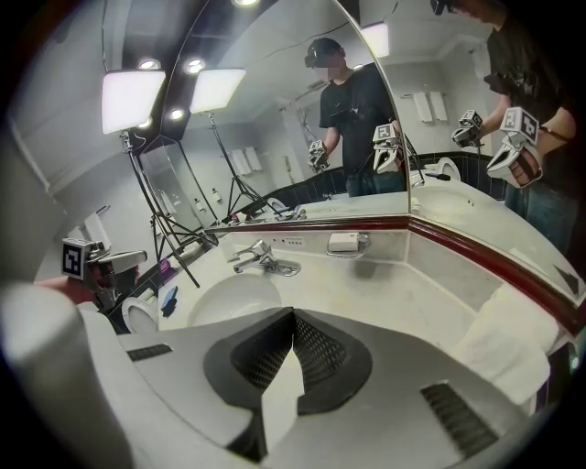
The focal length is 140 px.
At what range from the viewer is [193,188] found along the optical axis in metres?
1.341

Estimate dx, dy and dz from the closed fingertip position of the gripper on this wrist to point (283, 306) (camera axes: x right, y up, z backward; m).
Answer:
(-0.023, -0.130, -0.235)

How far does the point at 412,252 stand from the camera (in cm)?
26.7

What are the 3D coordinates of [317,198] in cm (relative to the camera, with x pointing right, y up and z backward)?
(37.3, 64.0, -220.8)

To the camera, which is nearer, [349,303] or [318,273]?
[349,303]

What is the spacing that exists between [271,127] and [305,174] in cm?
85.1

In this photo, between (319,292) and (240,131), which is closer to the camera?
(319,292)

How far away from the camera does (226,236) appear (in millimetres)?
653

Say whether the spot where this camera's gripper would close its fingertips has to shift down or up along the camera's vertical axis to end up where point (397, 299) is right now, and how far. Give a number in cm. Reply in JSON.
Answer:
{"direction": "down", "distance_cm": 7.9}

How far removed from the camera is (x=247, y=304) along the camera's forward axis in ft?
1.305

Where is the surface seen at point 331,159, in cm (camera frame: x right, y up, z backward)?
(64.2, 133.4, -215.6)

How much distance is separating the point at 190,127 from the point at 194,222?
45.68 inches

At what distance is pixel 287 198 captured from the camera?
2.257m

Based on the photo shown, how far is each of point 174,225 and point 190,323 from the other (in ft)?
4.405

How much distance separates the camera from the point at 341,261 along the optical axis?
0.407m

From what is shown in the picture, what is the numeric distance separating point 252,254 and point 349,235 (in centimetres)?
50.3

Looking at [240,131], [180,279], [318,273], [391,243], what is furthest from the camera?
[240,131]

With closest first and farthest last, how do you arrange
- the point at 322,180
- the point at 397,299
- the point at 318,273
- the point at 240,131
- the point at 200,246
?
1. the point at 397,299
2. the point at 318,273
3. the point at 200,246
4. the point at 240,131
5. the point at 322,180

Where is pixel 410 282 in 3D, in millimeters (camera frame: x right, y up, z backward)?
(264, -103, -252)

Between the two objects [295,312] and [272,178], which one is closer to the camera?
[295,312]

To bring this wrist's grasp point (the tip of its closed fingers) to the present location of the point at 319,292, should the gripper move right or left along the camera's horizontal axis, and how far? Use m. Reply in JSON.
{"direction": "right", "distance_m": 0.070}

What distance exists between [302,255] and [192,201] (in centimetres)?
157.7

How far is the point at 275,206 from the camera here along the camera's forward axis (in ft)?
6.451

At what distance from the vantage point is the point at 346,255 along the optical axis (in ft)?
0.999

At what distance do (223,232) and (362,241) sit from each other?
871mm

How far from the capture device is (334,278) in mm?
364

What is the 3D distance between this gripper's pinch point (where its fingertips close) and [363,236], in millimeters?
276
